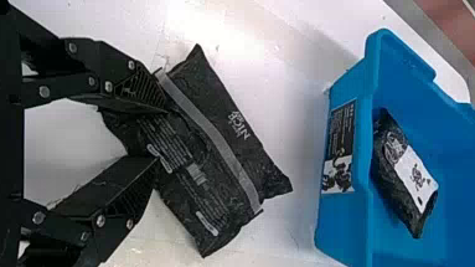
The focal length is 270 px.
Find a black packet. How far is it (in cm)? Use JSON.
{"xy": [407, 185], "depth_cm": 31.5}
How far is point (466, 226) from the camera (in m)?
0.384
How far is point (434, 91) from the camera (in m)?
0.331
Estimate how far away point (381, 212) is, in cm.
33.3
